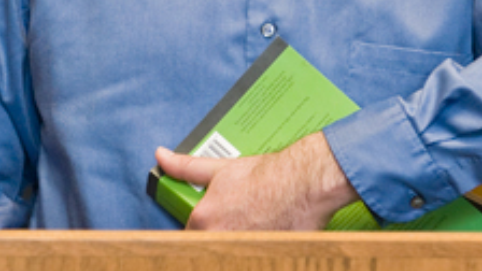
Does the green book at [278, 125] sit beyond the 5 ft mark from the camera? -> no
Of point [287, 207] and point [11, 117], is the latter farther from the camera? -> yes
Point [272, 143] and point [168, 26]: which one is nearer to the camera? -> point [272, 143]
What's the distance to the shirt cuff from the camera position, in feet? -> approx. 4.0 ft
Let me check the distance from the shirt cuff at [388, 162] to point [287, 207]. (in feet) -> approx. 0.2 ft
